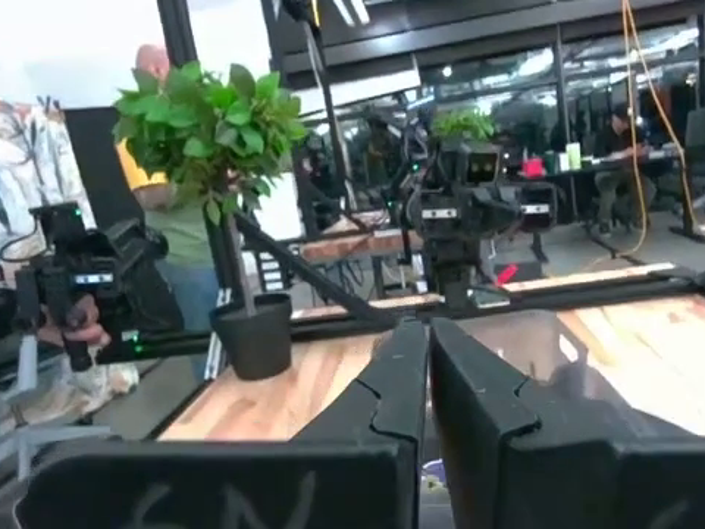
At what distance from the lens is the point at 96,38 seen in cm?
294.5

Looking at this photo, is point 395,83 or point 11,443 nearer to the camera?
point 11,443

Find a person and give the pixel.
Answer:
(11, 294)

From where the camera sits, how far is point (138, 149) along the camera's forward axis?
585mm

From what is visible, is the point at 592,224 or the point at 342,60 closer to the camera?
the point at 592,224

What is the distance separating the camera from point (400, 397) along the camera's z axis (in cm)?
6.9

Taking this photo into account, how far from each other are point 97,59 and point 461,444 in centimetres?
350.6

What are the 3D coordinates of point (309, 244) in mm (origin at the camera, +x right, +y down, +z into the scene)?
(-165, -78, 1889)

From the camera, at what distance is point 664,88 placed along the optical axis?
403.3 cm

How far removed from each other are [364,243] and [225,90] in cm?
123.8

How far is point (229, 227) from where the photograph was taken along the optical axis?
0.669 meters

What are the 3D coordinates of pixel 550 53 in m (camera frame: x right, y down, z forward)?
(1.812, -1.935, 4.233)

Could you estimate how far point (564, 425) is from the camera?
0.059 m

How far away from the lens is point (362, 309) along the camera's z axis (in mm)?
776

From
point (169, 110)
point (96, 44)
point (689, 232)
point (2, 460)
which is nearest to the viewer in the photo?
point (169, 110)

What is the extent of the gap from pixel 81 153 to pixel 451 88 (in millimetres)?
3170

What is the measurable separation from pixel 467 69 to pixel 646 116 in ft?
5.536

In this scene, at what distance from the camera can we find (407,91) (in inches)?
181.01
